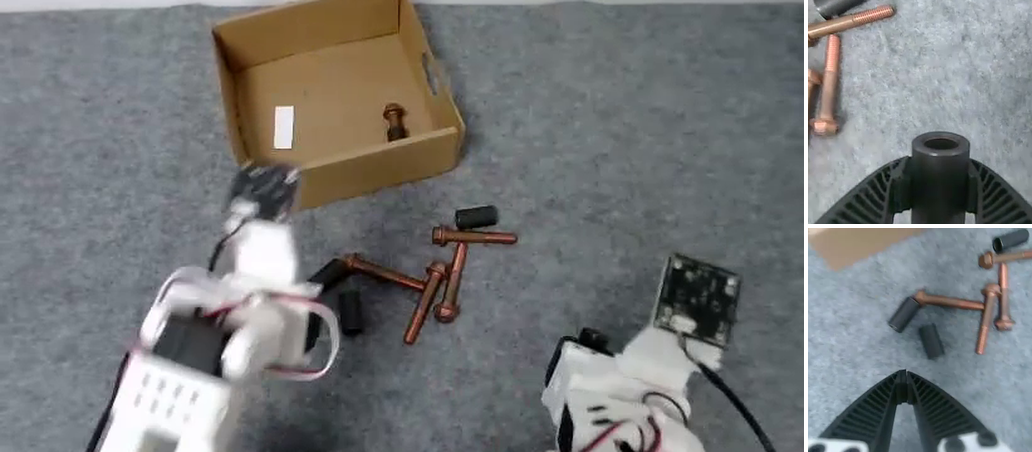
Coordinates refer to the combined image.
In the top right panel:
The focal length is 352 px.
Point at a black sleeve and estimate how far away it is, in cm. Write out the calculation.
Location: (939, 192)
Edge pixels: (911, 190), (968, 191)
Apparent size = sqrt((968 - 911)^2 + (191 - 190)^2) = 57 px
True size: about 1.9 cm
Distance = focal length * true size / apparent size = 352 * 1.9 / 57 = 11.7 cm
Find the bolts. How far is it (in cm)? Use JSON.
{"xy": [826, 82], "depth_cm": 25.1}
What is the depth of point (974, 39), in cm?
25.6
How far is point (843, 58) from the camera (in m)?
0.265
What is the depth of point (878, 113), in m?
0.252
